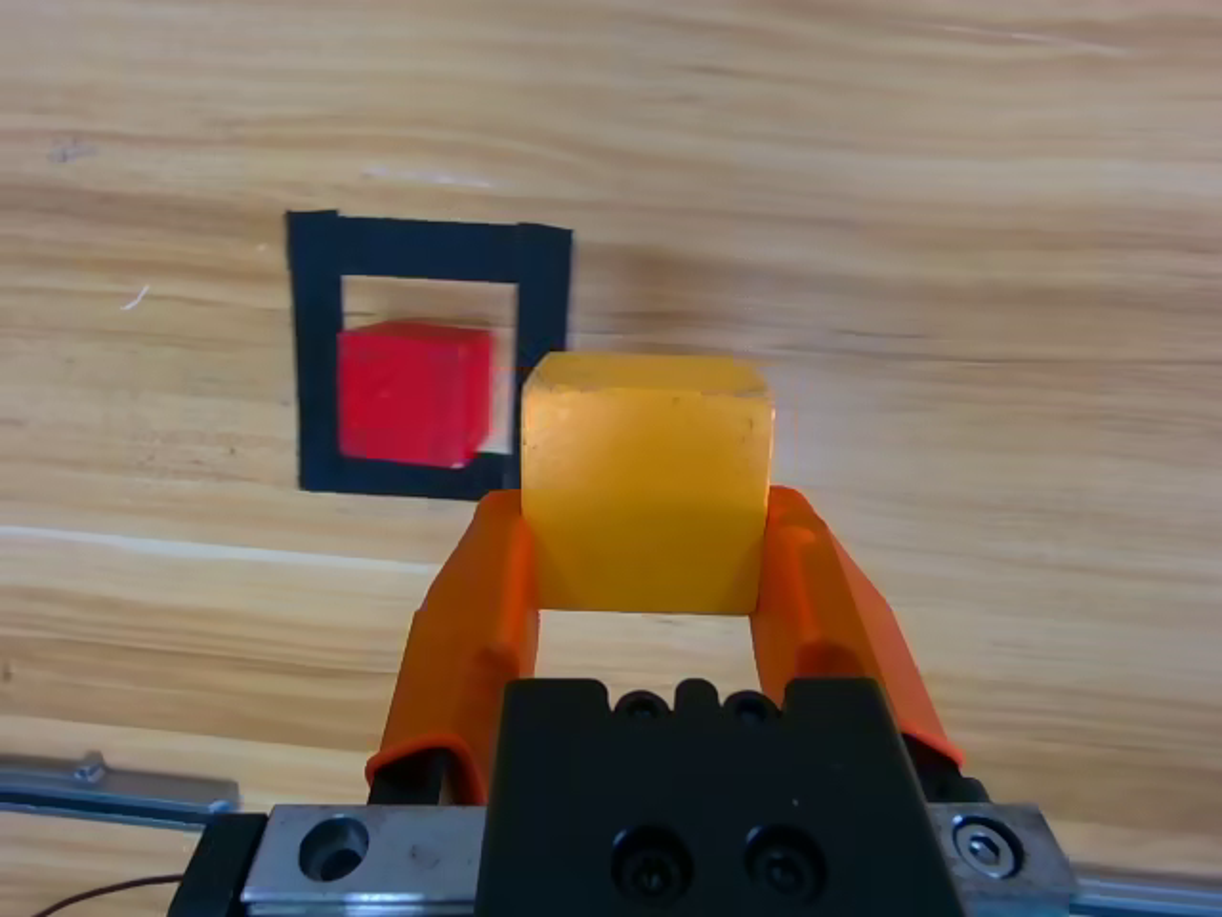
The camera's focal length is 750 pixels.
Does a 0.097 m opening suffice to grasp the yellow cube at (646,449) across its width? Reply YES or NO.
YES
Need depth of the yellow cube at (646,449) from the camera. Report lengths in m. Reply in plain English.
The scene depth at the yellow cube at (646,449) is 0.125 m.
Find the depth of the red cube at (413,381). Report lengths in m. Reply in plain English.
Seen from the camera, the red cube at (413,381) lies at a depth of 0.233 m.
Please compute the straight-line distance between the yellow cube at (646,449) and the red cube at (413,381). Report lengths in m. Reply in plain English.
The yellow cube at (646,449) and the red cube at (413,381) are 0.129 m apart.
